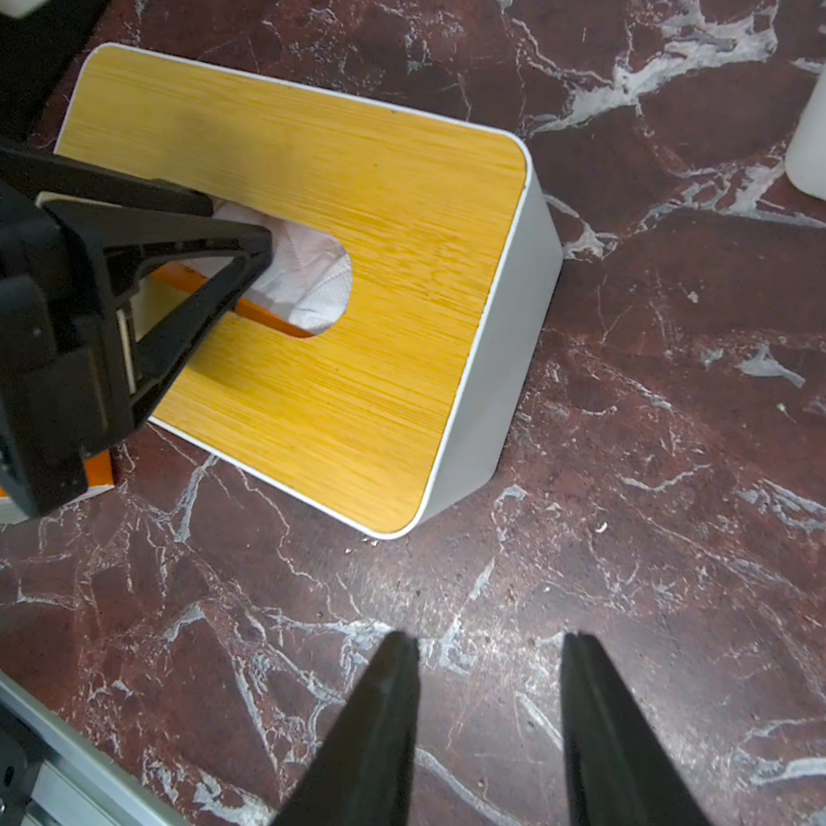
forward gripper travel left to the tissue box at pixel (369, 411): 9.0 cm
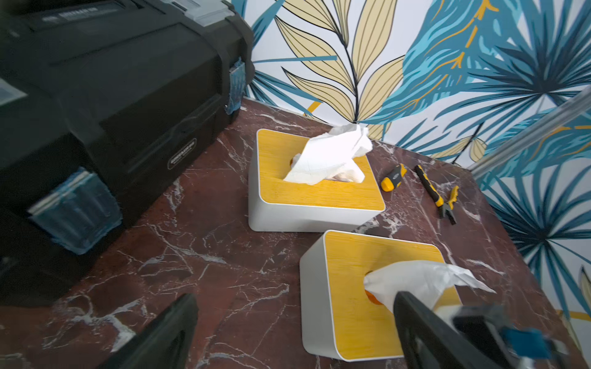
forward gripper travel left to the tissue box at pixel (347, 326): 7.2 cm
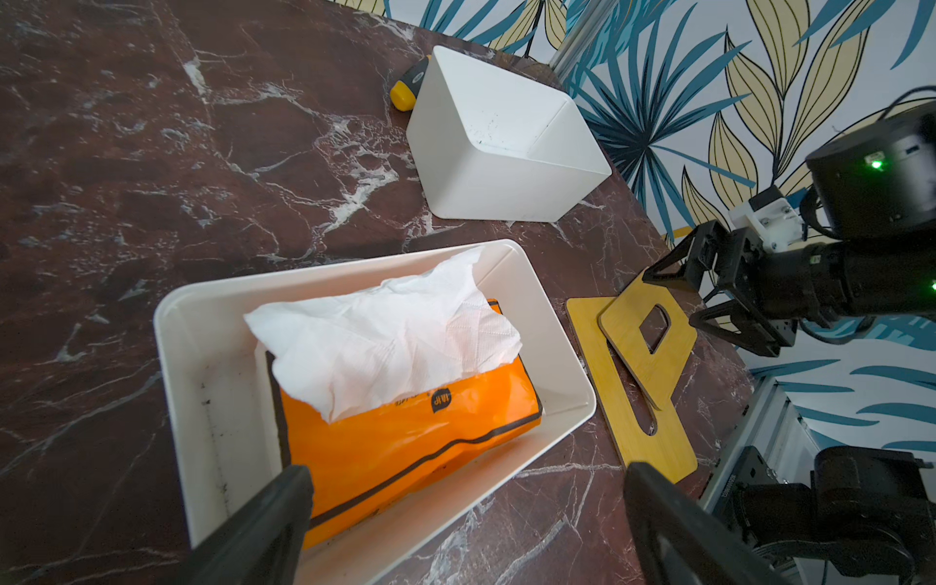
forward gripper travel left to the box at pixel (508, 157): 25.4 cm
